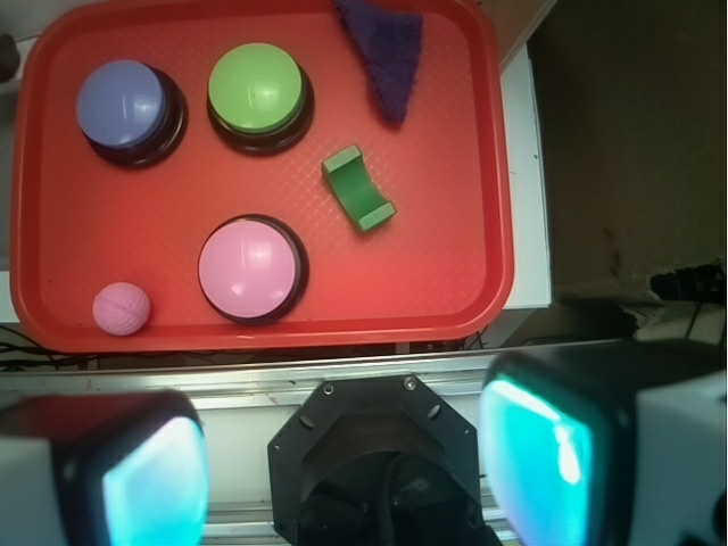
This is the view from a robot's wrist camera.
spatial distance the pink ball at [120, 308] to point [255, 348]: 4 inches
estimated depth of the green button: 11 inches
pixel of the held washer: no held washer in view
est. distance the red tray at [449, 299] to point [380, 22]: 9 inches
